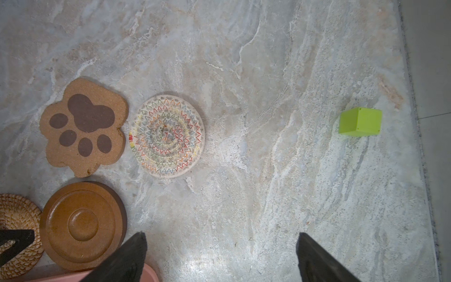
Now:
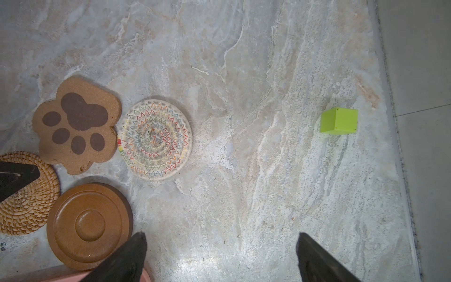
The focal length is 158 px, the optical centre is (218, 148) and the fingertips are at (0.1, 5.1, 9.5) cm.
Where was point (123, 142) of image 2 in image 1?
[135, 138]
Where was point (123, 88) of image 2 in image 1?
[135, 83]
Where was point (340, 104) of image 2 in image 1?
[360, 104]
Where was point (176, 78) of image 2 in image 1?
[189, 73]
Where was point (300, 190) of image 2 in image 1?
[316, 194]
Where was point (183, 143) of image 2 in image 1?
[196, 141]
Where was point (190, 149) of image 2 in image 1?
[202, 147]
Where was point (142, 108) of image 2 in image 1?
[154, 103]
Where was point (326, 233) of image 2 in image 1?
[343, 239]
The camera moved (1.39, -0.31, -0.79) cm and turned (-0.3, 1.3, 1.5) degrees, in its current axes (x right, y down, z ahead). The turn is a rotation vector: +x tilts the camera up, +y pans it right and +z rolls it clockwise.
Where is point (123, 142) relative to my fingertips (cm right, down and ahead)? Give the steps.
Match in image 1: (135, 138)
Lens distortion: small
Without the rotation = (135, 138) rotated by (0.3, -1.3, -1.5) degrees = (130, 139)
Disparity in x = 130 - 123 = 7 px, too small to triangulate
Estimated depth: about 22.9 cm
Right of the camera = (x - centre x) * depth / focal length = (123 - 218) * 22.9 / 158 = -13.8 cm
Down from the camera = (y - centre y) * depth / focal length = (142 - 148) * 22.9 / 158 = -0.9 cm
From the fingertips = (right, down, depth) - fingertips = (-13.8, -0.9, 22.9) - (0.1, 5.1, 9.5) = (-13.9, -6.0, 13.4) cm
If I closed now, would that point be between the fingertips? no
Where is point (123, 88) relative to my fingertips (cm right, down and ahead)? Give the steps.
Match in image 1: (135, 83)
Lens distortion: small
Without the rotation = (135, 83) rotated by (0.3, -1.3, -1.5) degrees = (128, 83)
Disparity in x = 128 - 123 = 5 px, too small to triangulate
Estimated depth: about 23.8 cm
Right of the camera: about -14.3 cm
Down from the camera: about -8.5 cm
From the fingertips = (right, down, depth) - fingertips = (-14.3, -8.5, 23.8) - (0.1, 5.1, 9.5) = (-14.4, -13.6, 14.3) cm
If I closed now, would that point be between the fingertips? no
